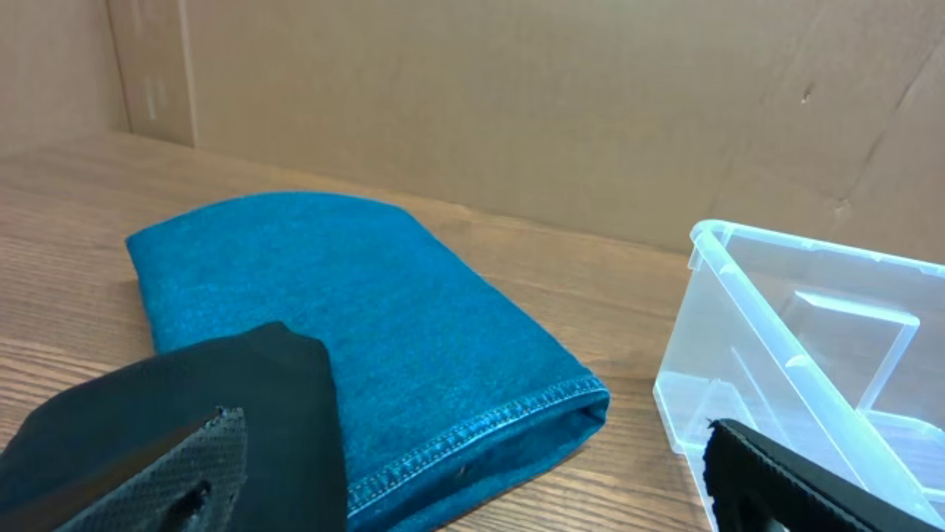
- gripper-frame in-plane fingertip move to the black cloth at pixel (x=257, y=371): left: 9.4 cm, down: 6.0 cm
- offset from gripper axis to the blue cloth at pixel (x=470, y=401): left: 0.2 cm, down: 10.5 cm
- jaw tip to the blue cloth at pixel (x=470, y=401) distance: 16.5 cm
